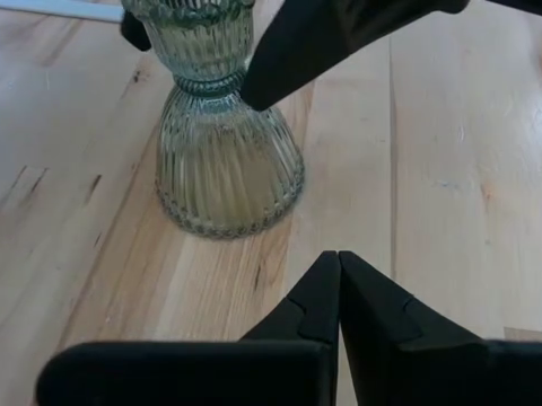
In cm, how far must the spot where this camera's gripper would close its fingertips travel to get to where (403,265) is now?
6.1

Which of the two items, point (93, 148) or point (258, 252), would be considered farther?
point (93, 148)

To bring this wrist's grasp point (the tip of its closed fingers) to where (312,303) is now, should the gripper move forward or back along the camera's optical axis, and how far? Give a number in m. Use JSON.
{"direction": "back", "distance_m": 0.037}

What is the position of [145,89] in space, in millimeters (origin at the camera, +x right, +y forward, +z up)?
(-74, 225, 67)

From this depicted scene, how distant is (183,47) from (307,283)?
0.085m

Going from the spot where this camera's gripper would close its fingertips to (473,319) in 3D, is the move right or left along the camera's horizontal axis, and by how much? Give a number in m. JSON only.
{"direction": "right", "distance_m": 0.062}

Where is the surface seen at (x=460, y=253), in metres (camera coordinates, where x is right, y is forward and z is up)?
(0.085, 0.157, -0.023)

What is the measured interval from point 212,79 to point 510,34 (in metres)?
0.235

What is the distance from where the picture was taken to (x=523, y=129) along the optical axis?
19.6 cm

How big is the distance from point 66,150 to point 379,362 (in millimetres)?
194

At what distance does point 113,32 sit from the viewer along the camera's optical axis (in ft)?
0.848

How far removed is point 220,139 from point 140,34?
1.89 inches

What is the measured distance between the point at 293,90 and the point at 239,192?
57mm

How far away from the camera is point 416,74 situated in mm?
224

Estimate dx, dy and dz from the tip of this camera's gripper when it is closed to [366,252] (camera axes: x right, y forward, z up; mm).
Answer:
(22, 52, -2)

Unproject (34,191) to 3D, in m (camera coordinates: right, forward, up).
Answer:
(-0.113, 0.186, 0.006)

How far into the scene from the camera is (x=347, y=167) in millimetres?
186

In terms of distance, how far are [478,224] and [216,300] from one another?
12.4 cm

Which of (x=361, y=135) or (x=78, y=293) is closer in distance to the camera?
(x=78, y=293)

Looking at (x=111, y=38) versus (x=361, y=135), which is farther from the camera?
(x=111, y=38)

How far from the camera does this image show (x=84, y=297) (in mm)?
156

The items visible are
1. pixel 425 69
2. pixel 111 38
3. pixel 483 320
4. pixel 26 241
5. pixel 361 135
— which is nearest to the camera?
pixel 483 320

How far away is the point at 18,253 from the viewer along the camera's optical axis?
0.552 feet

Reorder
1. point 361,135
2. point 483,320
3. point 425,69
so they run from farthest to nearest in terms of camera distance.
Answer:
1. point 425,69
2. point 361,135
3. point 483,320

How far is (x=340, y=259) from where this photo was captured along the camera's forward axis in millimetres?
97

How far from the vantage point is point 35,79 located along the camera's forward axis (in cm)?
23.3

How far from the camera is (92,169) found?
0.193 metres
